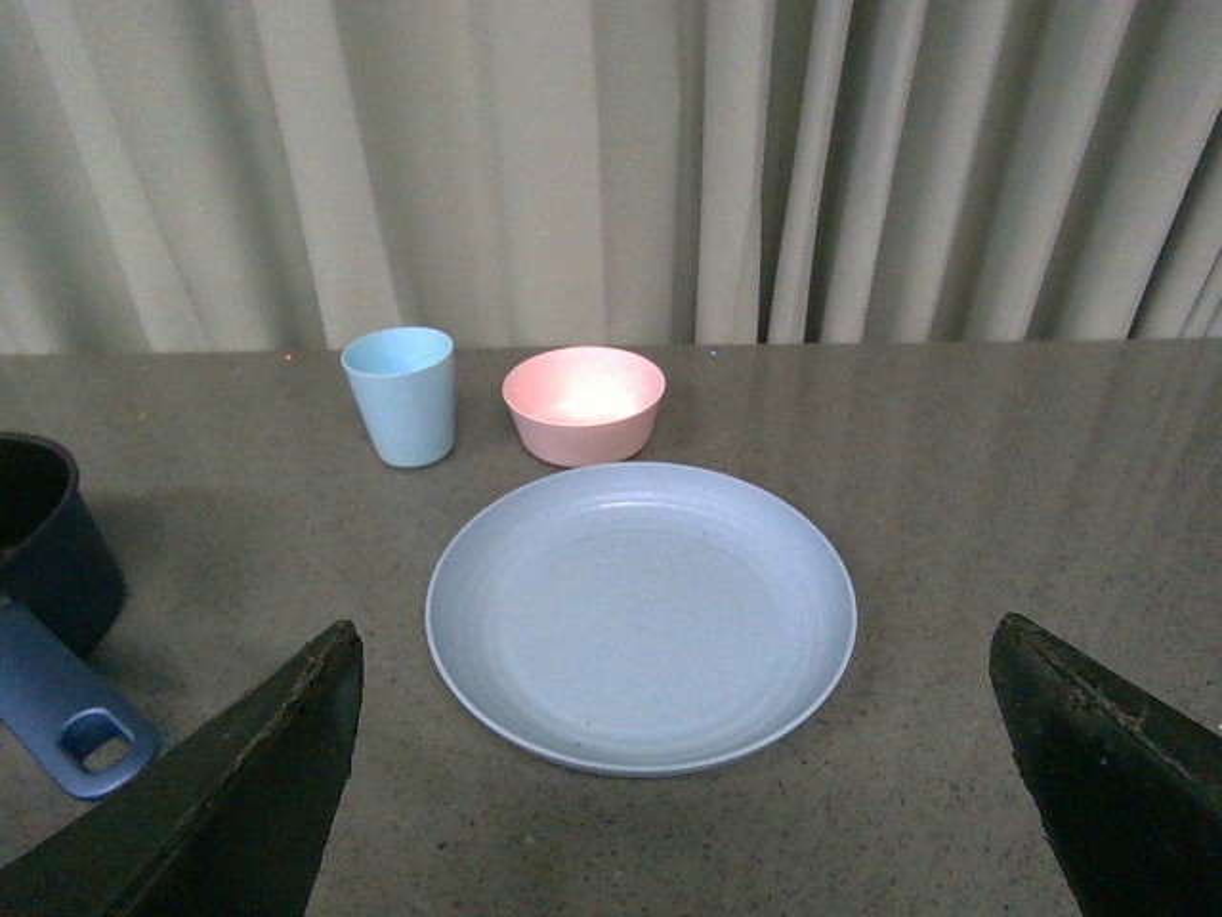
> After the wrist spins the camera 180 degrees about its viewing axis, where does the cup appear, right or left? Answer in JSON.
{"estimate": "right"}
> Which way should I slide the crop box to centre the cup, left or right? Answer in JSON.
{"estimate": "left"}
